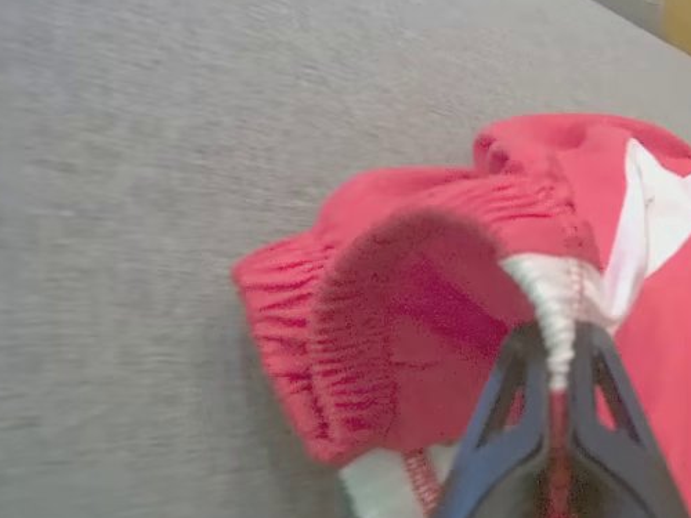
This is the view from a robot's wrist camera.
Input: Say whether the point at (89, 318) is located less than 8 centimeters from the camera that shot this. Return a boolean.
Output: False
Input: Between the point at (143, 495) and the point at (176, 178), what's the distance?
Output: Roughly 7.2 centimeters.
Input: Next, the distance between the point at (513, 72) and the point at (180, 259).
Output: Roughly 17.2 centimeters.
